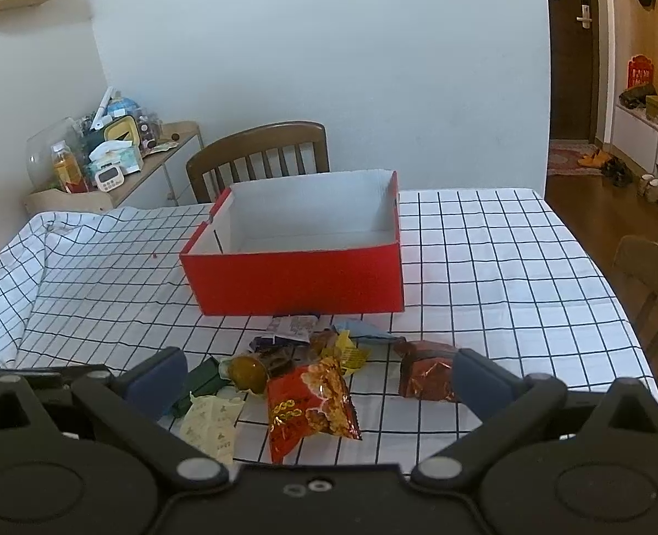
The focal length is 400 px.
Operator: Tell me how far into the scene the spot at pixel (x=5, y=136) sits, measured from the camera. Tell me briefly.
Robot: The spot at pixel (x=5, y=136) sits about 0.853 m away.
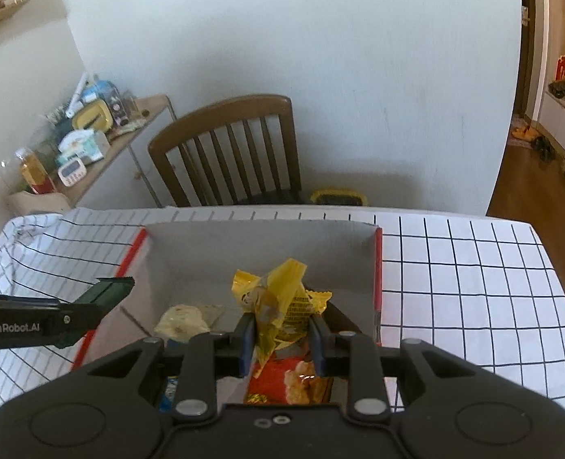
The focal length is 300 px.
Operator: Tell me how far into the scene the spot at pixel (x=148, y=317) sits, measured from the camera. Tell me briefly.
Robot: The spot at pixel (x=148, y=317) sits about 0.346 m away.
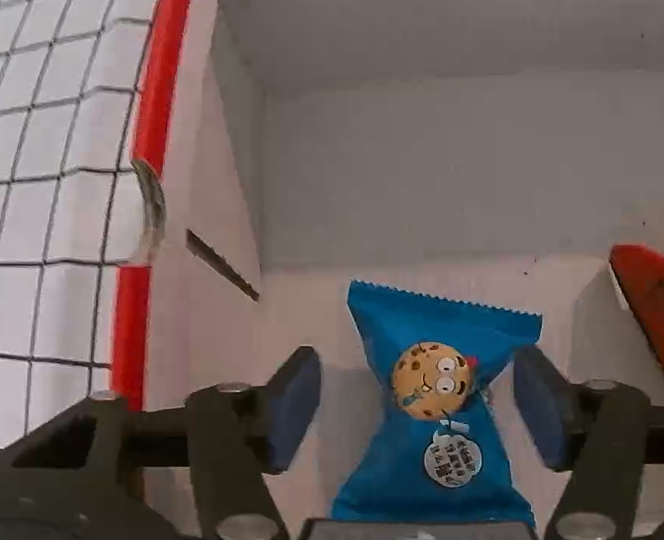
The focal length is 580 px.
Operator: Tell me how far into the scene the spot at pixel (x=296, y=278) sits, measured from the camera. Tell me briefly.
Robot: The spot at pixel (x=296, y=278) sits about 0.241 m away.
